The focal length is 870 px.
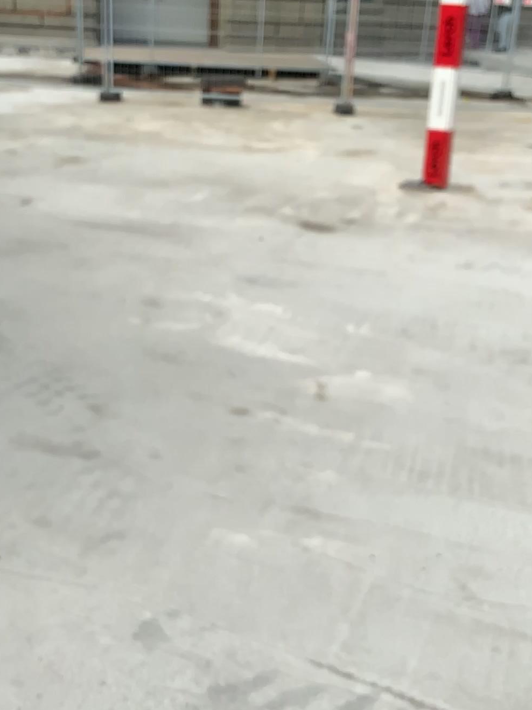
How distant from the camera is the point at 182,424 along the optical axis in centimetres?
313

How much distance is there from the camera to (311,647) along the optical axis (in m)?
2.08

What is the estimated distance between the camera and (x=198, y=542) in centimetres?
246

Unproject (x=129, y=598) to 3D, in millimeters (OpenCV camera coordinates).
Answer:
(-341, 608, 2198)

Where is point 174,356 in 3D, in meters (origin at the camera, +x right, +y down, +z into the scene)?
(-0.39, 0.00, 3.71)

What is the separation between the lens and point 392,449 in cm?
304

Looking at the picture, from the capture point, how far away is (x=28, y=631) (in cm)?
205

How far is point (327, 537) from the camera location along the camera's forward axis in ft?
8.24

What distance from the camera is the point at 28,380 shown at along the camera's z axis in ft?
11.1

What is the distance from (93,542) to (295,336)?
1.81m

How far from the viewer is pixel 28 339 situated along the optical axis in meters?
3.75

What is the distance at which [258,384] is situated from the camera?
138 inches

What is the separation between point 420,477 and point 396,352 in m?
1.11

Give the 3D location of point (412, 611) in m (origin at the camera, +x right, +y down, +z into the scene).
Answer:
(0.37, 0.64, 2.23)
